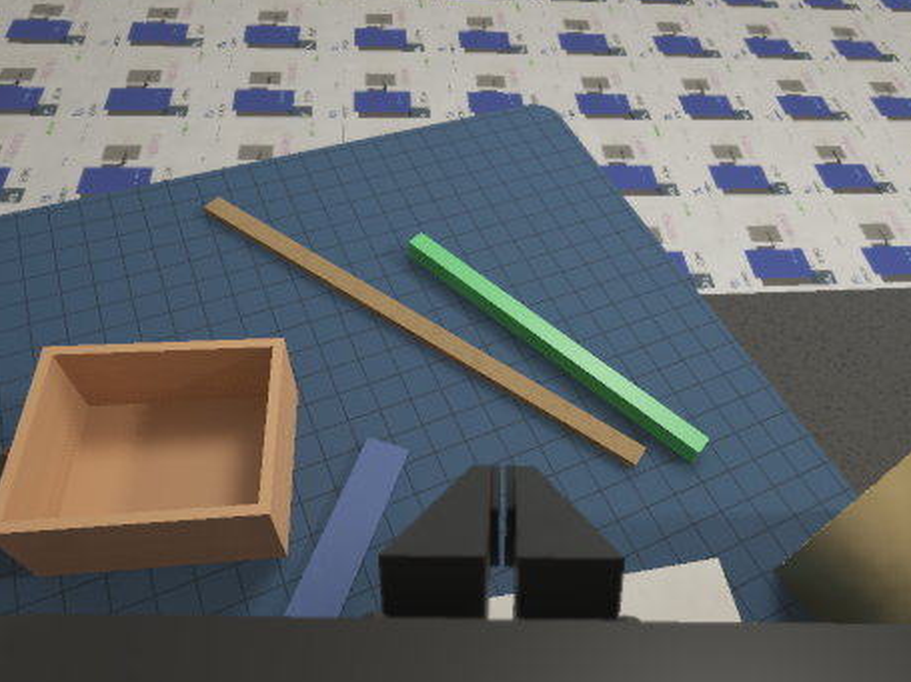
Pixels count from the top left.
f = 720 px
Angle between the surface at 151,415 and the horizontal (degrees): 1°
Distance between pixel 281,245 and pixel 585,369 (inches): 6.5 inches
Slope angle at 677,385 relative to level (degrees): 0°
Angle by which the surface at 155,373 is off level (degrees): 90°
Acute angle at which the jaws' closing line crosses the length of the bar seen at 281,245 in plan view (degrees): 32°
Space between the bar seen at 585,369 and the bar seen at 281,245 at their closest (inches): 0.4 inches
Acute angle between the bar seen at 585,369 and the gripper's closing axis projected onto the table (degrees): 40°
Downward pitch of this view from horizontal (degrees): 54°
